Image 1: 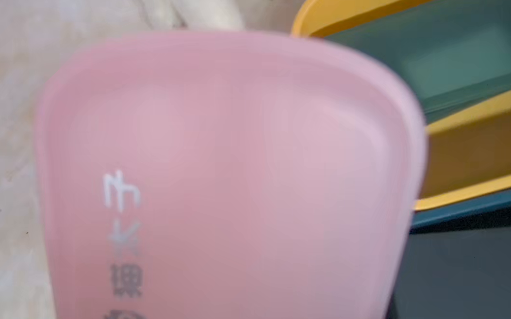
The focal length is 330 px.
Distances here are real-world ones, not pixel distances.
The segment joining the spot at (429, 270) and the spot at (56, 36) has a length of 39.7 centimetres.
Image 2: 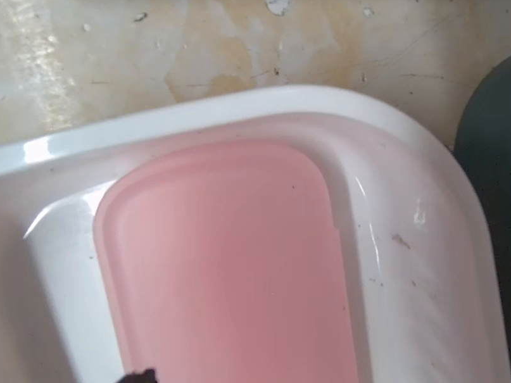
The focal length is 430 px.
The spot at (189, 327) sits 15.1 centimetres from the camera.
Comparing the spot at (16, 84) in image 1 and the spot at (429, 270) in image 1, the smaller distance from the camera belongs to the spot at (429, 270) in image 1.
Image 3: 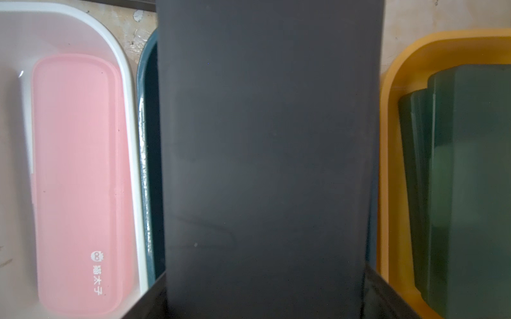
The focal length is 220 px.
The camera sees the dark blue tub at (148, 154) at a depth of 14.7 centimetres.
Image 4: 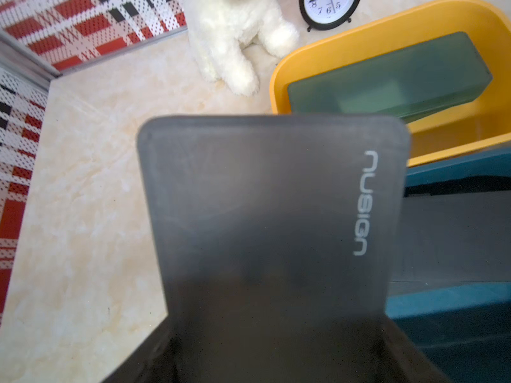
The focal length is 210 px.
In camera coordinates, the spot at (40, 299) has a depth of 34.3 centimetres.
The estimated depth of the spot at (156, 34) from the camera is 46.6 centimetres.
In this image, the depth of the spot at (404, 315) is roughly 20.4 centimetres.
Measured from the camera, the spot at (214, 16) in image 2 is 15.0 centimetres away.
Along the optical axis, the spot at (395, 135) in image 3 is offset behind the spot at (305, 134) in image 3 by 14.3 centimetres.
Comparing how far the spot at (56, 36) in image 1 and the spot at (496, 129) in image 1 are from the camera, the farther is the spot at (56, 36) in image 1.
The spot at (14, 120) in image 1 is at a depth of 31.8 centimetres.
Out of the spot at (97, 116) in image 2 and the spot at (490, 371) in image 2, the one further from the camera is the spot at (97, 116) in image 2.
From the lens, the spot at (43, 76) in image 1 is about 33.1 centimetres away.
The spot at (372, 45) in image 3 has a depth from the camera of 6.6 centimetres.
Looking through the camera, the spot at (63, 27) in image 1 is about 34.6 centimetres away.
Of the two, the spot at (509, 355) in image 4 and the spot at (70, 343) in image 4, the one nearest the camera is the spot at (509, 355) in image 4.
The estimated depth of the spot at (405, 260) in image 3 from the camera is 22.1 centimetres.
